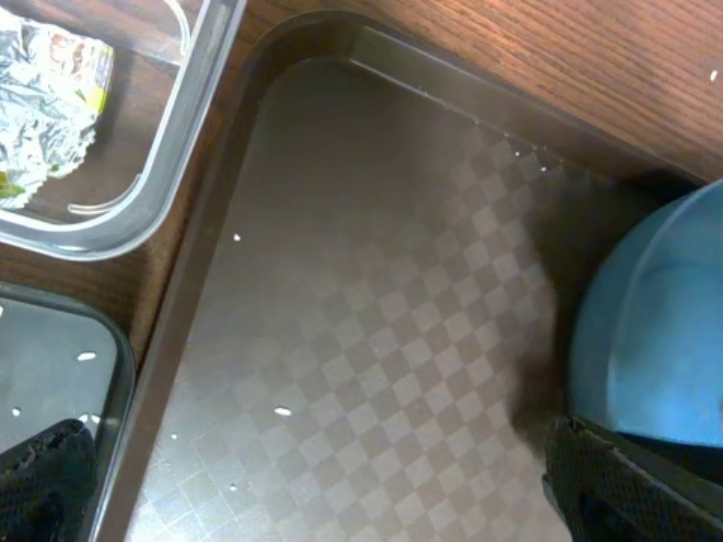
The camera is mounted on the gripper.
What distance separates the surface at (x=655, y=82) from the camera? Tell me briefly.
Answer: Around 293 millimetres.
What distance separates the surface at (x=237, y=404) from the camera? Tell me briefly.
Answer: Around 201 millimetres.
What distance separates the surface at (x=686, y=410) from the camera? Tell me briefly.
Answer: Around 288 millimetres.
What distance separates the surface at (x=555, y=152) from the camera? Tell me briefly.
Answer: Around 263 millimetres.
What distance separates the surface at (x=271, y=353) from the camera? Tell me briefly.
Answer: Around 207 millimetres.
What distance separates the surface at (x=217, y=228) from the camera? Tell me briefly.
Answer: Around 198 millimetres.
At what distance from the camera does the surface at (x=543, y=408) appear? Tell me briefly.
Answer: Roughly 258 millimetres from the viewpoint.
Can you measure the surface at (x=543, y=408) to the surface at (x=217, y=228)? Tell me briefly.
Answer: Around 185 millimetres, point to point.
